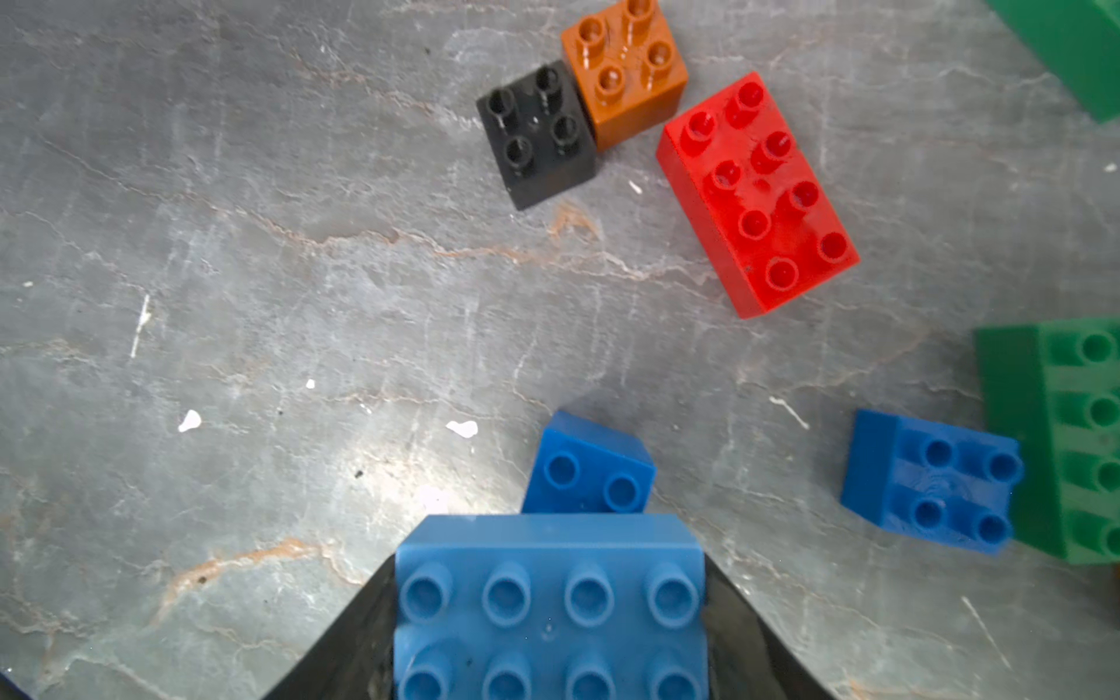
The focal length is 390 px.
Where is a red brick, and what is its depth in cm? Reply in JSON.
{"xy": [756, 193], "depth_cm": 12.0}
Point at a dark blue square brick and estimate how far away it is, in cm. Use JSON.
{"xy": [590, 471], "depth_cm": 10.5}
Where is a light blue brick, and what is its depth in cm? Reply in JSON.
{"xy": [549, 605], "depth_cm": 7.8}
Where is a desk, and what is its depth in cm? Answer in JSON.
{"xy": [272, 272], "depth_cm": 15.9}
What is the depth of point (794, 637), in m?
0.134
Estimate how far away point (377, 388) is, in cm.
15.3
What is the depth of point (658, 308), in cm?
14.1
